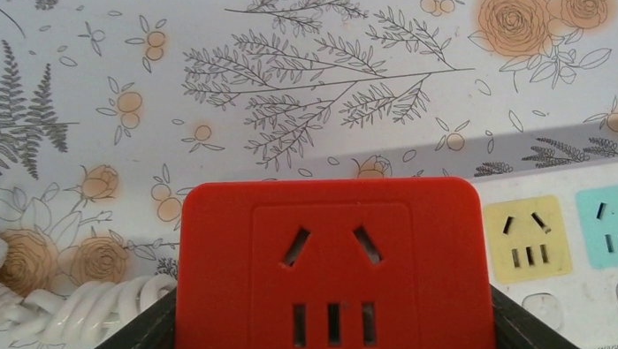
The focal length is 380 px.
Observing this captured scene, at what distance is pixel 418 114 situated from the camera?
198 millimetres

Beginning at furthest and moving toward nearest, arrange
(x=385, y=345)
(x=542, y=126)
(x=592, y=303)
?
(x=542, y=126) > (x=592, y=303) > (x=385, y=345)

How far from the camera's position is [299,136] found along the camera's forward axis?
199mm

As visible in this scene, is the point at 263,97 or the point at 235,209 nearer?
the point at 235,209

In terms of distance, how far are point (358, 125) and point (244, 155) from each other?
0.061m

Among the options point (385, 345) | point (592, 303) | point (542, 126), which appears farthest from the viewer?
point (542, 126)

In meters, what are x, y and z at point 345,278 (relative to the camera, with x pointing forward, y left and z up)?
(0.071, -0.007, -0.019)

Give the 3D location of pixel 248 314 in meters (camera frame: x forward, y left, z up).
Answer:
(0.071, 0.011, -0.025)

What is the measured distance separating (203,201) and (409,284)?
42 millimetres

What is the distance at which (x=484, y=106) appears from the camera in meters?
0.197

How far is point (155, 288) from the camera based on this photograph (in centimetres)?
18.5

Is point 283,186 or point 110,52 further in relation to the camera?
point 110,52

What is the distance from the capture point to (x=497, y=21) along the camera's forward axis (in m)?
0.202

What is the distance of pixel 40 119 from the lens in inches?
8.04

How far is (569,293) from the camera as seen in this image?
0.158 meters

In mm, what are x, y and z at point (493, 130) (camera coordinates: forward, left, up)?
(196, -97, 23)

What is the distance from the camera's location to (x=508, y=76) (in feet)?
0.651

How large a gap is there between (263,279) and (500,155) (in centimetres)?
16.6

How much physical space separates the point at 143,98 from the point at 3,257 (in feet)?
0.324

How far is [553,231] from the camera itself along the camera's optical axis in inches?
6.32

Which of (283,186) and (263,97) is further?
(263,97)

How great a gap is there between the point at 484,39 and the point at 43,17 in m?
0.240
